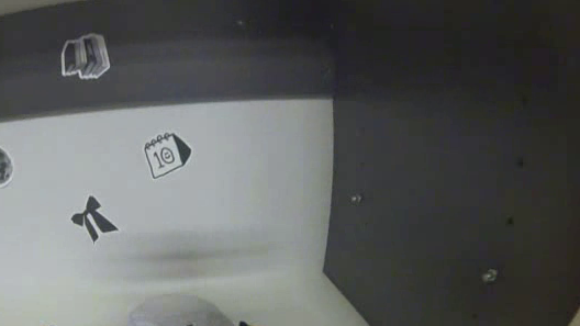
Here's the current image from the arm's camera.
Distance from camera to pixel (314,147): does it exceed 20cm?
Yes.

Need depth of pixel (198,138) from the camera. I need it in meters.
0.305m.

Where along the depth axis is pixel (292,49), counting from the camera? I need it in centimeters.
32.2cm.

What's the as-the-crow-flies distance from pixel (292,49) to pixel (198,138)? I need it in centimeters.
13.3cm.

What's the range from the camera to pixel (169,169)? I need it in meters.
0.301m.

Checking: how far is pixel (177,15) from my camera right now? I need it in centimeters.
28.0cm.

